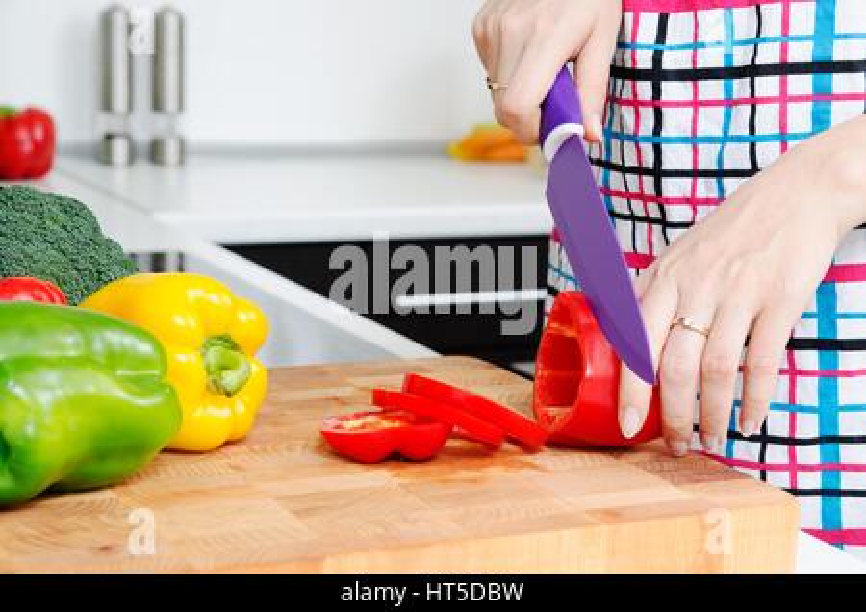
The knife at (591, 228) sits 4.5 feet from the camera.
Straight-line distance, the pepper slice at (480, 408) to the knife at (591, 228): 0.4 feet.
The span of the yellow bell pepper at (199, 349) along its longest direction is 0.4 feet.
